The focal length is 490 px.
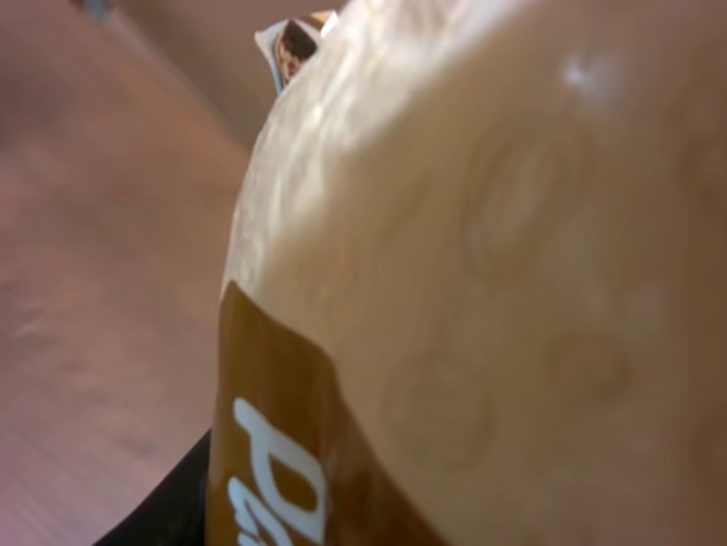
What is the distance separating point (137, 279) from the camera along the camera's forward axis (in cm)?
41.1

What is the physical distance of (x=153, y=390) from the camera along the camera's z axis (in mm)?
360

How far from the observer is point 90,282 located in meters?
0.401

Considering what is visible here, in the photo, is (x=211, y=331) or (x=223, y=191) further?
(x=223, y=191)

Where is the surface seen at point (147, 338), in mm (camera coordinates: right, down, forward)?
(-170, 52, 383)

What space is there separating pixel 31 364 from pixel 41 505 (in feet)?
0.335

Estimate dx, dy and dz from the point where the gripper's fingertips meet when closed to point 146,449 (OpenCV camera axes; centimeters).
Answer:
(-14.8, 8.8, 24.1)

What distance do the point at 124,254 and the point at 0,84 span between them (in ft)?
0.913

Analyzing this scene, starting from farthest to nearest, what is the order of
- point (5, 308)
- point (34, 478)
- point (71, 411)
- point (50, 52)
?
point (50, 52) → point (5, 308) → point (71, 411) → point (34, 478)

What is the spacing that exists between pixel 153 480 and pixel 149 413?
47mm

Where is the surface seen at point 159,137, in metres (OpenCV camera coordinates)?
(-0.217, -0.144, 0.516)

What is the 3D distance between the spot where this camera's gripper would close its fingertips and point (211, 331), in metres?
0.326

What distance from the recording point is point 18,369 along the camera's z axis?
350 mm

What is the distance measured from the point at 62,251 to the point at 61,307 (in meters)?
0.057

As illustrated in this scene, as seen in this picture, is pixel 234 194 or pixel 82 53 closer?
pixel 234 194

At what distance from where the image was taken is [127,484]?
321mm

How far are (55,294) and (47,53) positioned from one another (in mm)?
345

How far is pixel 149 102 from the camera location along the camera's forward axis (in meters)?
0.545

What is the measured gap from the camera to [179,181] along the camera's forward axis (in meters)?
0.486

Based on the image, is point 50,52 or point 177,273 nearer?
point 177,273

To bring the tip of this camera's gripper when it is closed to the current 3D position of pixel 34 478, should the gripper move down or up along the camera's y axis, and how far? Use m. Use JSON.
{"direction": "down", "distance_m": 0.099}

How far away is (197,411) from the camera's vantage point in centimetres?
35.8

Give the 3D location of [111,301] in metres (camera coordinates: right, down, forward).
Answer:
(-0.206, 0.023, 0.395)

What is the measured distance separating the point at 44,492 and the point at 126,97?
0.414 metres

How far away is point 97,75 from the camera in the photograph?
0.556 m

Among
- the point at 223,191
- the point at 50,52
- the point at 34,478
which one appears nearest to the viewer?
the point at 34,478
